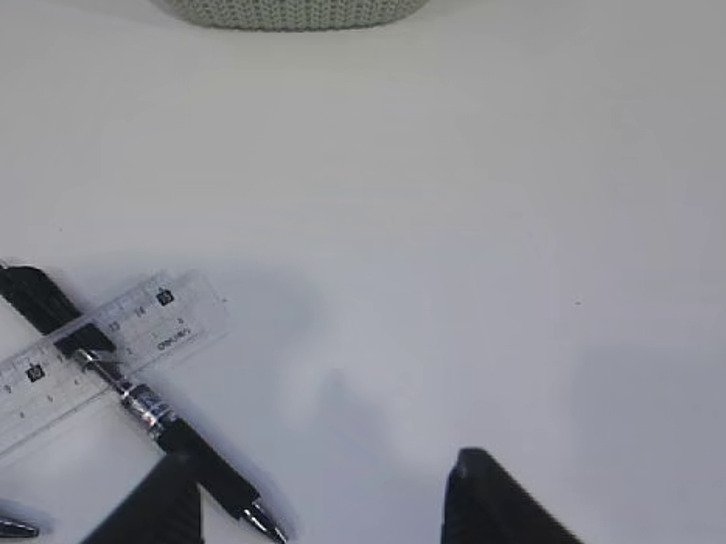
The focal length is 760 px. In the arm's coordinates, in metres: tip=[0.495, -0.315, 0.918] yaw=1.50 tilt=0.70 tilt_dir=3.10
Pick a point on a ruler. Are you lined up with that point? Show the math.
Ruler: pixel (156, 324)
Where the gripper would land if lowered straight down: (320, 504)
Error right in the image ≈ -0.056 m
Error up in the image ≈ 0.061 m
Image right, in the arm's axes = (cos(yaw), sin(yaw)) = (cos(1.50), sin(1.50)) = (0.071, 0.997)
Image up, in the arm's axes = (-sin(yaw), cos(yaw)) = (-0.997, 0.071)
Move = error right × image right + error up × image up = -0.056 × (0.071, 0.997) + 0.061 × (-0.997, 0.071) = (-0.065, -0.052) m
Target = tip + move = (0.495, -0.315) + (-0.065, -0.052) = (0.430, -0.367) m
Length of the move = √((-0.065)² + (-0.052)²) = 0.083 m
Lined up (within 0.02 m)? 0.083 ≥ 0.02, so no
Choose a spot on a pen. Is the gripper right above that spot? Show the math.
Pen: pixel (28, 288)
Where the gripper would land if lowered straight down: (320, 504)
Error right in the image ≈ -0.102 m
Error up in the image ≈ 0.075 m
Image right, in the arm's axes = (cos(yaw), sin(yaw)) = (cos(1.50), sin(1.50)) = (0.071, 0.997)
Image up, in the arm's axes = (-sin(yaw), cos(yaw)) = (-0.997, 0.071)
Move = error right × image right + error up × image up = -0.102 × (0.071, 0.997) + 0.075 × (-0.997, 0.071) = (-0.082, -0.096) m
Target = tip + move = (0.495, -0.315) + (-0.082, -0.096) = (0.413, -0.411) m
Length of the move = √((-0.082)² + (-0.096)²) = 0.126 m
Lined up (within 0.02 m)? 0.126 ≥ 0.02, so no
